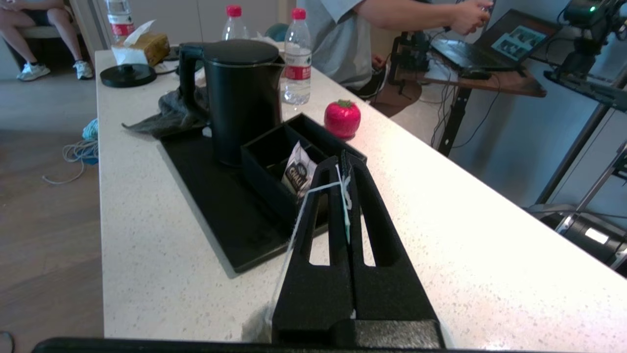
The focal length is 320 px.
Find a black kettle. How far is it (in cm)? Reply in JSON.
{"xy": [242, 63], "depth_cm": 45.8}
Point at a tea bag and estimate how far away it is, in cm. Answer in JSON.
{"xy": [301, 165], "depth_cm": 44.2}
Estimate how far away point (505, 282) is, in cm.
39.7
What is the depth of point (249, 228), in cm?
44.6
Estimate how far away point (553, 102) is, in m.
1.33
